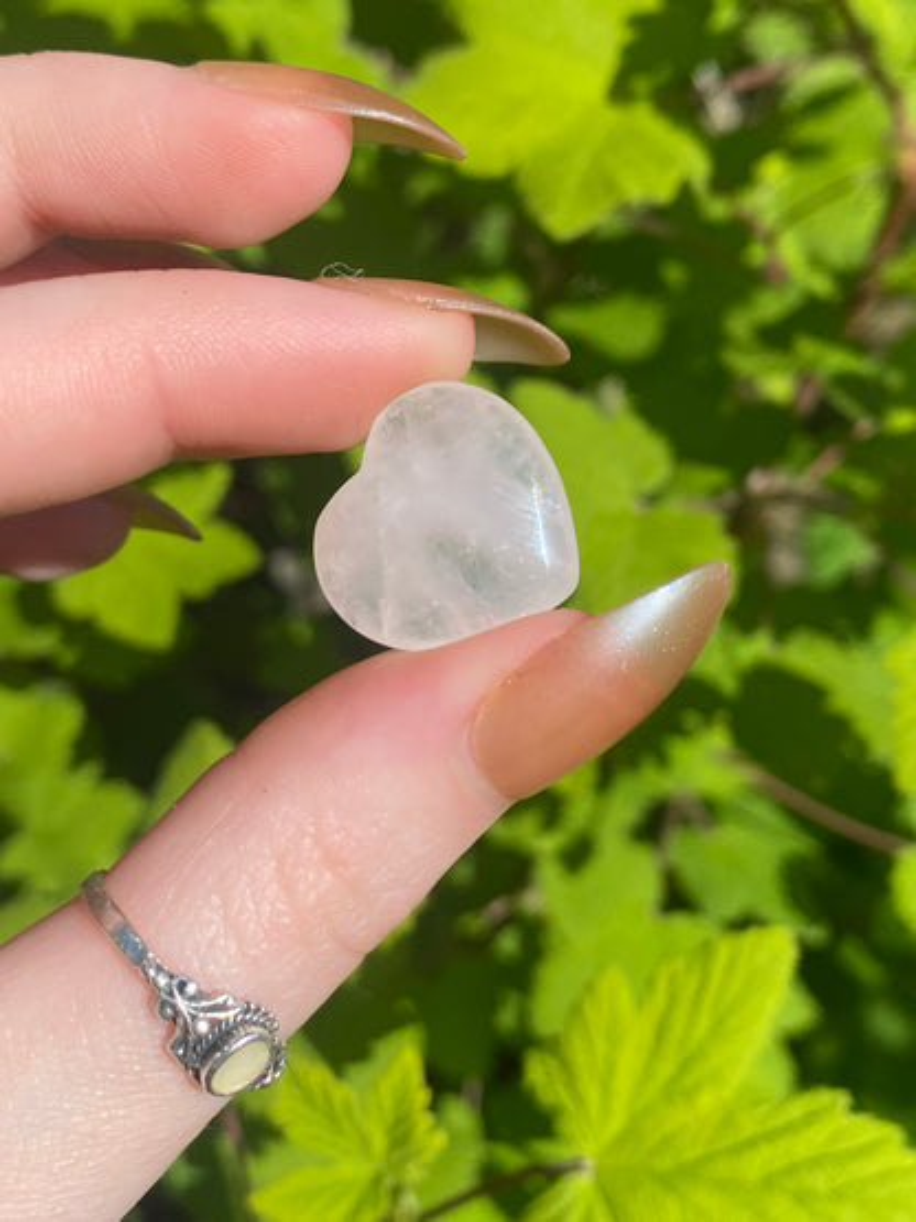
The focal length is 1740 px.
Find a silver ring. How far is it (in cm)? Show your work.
Pixel: (194, 1013)
Edges: (82, 886), (265, 1084)
Apparent span = √((265 - 82)² + (1084 - 886)²) = 270 px
Actual span ≈ 1.9 cm
Distance = focal length × actual span / apparent span = 1740 × 1.9 / 270 = 12.2 cm
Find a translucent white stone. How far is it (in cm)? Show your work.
Pixel: (448, 522)
Edges: (360, 630), (527, 421)
Apparent span = √((527 - 360)² + (630 - 421)²) = 268 px
Actual span ≈ 2.1 cm
Distance = focal length × actual span / apparent span = 1740 × 2.1 / 268 = 13.6 cm
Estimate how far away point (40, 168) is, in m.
0.15
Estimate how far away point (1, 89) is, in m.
0.15
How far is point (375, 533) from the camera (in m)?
0.14
